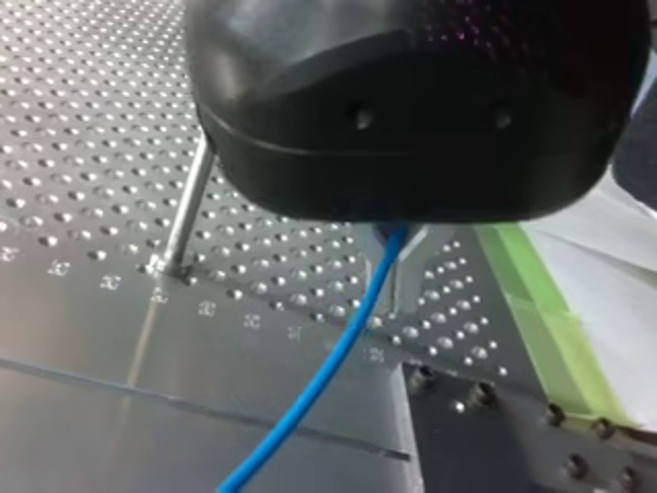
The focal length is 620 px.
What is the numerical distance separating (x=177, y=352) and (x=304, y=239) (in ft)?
0.40

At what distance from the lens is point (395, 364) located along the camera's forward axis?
28.6 cm

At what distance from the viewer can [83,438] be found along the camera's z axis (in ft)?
0.64

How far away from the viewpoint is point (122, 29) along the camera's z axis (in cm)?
50.3

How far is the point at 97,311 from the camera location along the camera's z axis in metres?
0.24

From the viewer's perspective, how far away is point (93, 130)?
35.8 cm

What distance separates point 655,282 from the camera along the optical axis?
0.51 metres

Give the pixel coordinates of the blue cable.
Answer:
(337, 356)

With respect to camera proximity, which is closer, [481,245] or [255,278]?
[255,278]

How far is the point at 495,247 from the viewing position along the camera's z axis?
1.424 feet

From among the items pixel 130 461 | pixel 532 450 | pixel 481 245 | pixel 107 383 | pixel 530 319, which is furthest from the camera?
pixel 481 245

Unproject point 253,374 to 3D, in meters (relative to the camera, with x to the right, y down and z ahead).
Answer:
(-0.030, 0.051, 0.246)

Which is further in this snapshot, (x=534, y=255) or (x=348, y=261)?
(x=534, y=255)

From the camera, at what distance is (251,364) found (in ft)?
0.82

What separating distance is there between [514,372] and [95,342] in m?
0.20

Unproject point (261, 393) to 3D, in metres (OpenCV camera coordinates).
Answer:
(-0.026, 0.057, 0.240)

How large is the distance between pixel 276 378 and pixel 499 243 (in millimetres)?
248

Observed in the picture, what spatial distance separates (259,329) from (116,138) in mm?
158
